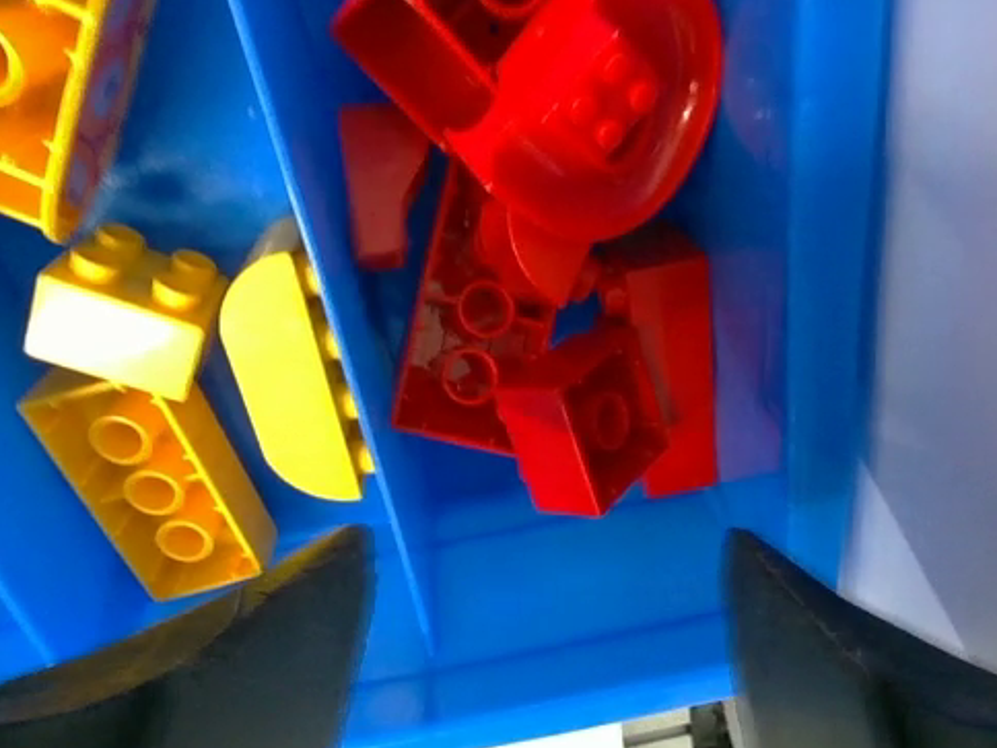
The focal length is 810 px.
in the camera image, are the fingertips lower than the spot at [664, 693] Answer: No.
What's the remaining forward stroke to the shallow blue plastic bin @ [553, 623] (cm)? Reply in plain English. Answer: In the pointing direction, the distance still to close between the jaws and the shallow blue plastic bin @ [553, 623] is 1.2 cm.
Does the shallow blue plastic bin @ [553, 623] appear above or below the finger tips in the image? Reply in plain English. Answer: In the image, the shallow blue plastic bin @ [553, 623] is below the finger tips.
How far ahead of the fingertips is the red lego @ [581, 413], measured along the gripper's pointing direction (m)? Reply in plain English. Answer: Counting only the direction the gripper points, the red lego @ [581, 413] is ahead of the jaw tips by 0.037 m.
